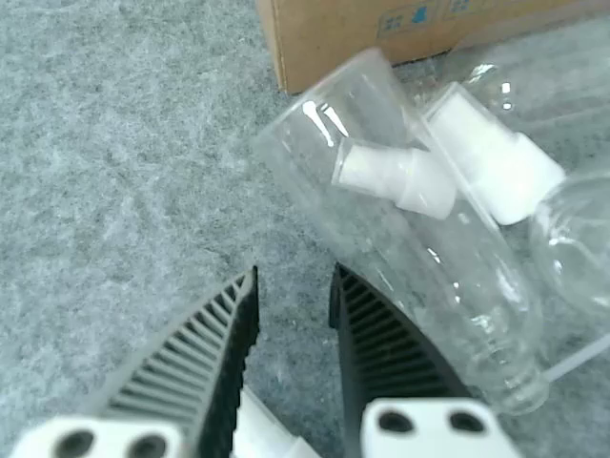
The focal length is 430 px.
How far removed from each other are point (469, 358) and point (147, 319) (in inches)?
4.23

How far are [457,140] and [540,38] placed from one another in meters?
0.068

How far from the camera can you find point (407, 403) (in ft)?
0.266

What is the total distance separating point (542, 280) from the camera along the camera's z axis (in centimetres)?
14.4

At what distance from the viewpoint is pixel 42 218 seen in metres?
0.161

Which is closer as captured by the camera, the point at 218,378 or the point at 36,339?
the point at 218,378

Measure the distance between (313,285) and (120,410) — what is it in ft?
0.258

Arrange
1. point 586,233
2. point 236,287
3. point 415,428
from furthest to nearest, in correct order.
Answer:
1. point 586,233
2. point 236,287
3. point 415,428

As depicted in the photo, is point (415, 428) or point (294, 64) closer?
point (415, 428)

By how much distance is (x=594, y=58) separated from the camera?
0.533 ft

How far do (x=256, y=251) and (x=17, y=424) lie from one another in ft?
0.317

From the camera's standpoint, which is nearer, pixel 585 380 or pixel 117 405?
pixel 117 405

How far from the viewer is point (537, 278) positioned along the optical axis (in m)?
0.144

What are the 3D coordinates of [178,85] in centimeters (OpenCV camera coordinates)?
(-5.1, -5.9, 17.4)

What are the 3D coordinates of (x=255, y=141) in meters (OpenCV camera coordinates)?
(-0.018, -0.034, 0.162)

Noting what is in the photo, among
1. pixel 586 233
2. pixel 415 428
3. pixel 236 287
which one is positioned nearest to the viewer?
pixel 415 428

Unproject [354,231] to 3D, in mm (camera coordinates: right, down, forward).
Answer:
(18, 0, 150)

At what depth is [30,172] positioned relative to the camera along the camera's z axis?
16.7 centimetres

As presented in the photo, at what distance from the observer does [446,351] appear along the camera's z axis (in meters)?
0.139

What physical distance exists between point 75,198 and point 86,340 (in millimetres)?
53

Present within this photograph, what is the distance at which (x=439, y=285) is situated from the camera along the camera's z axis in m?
0.143

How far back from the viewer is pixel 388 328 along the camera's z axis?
108 millimetres

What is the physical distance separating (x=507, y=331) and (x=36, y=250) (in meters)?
0.166
